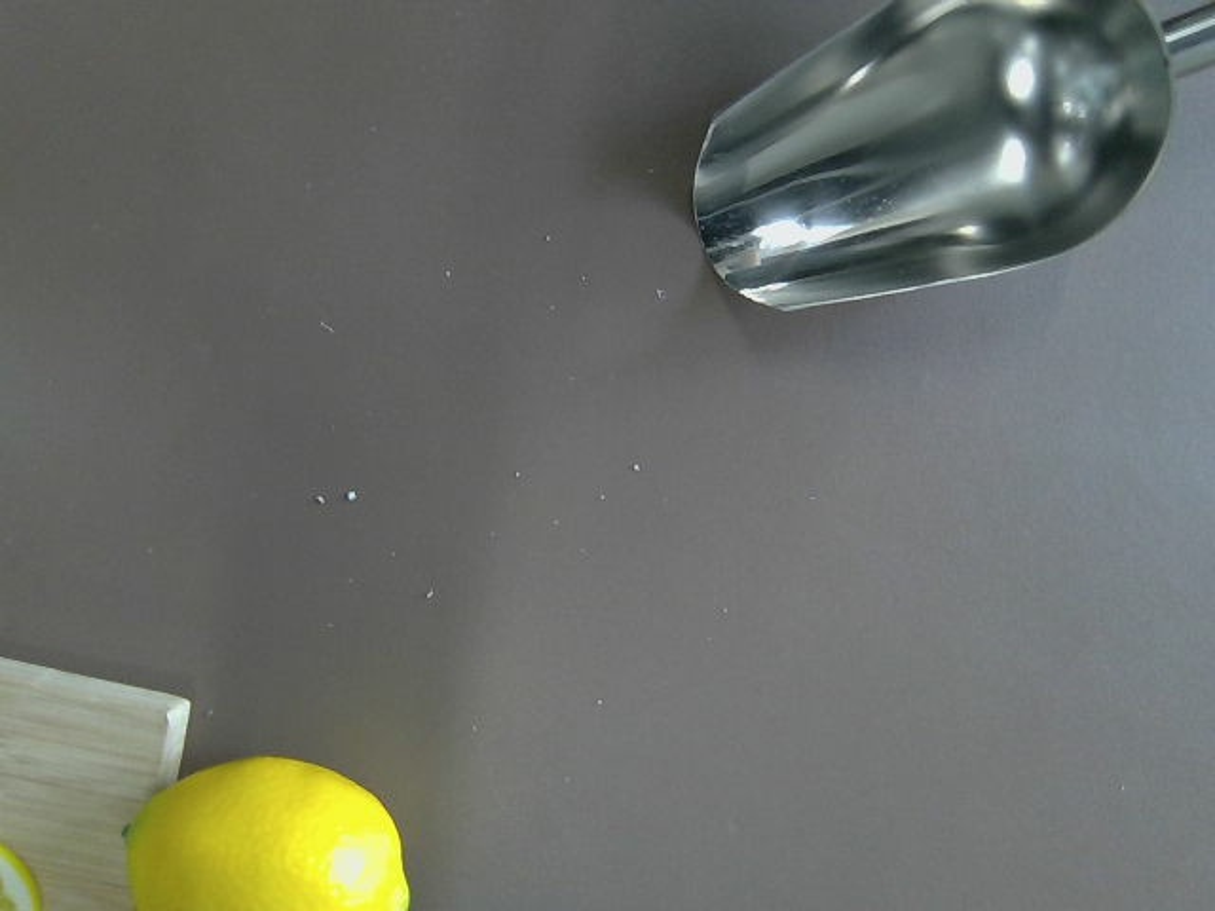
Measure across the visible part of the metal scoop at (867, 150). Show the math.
Real span ≈ 15.1 cm
Opposite edges: (696, 180), (1170, 99)
Apparent span = √((1170 − 696)² + (180 − 99)²) = 481 px
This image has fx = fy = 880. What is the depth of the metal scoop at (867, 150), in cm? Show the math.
Depth = focal length × real span / apparent span = 880 × 15.1 / 481 = 27.6 cm
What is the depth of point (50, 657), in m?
0.320
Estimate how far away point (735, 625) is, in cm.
32.7
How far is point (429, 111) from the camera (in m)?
0.314
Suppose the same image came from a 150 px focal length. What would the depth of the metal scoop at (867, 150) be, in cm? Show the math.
Depth = focal length × real span / apparent span = 150 × 15.1 / 481 = 4.7 cm
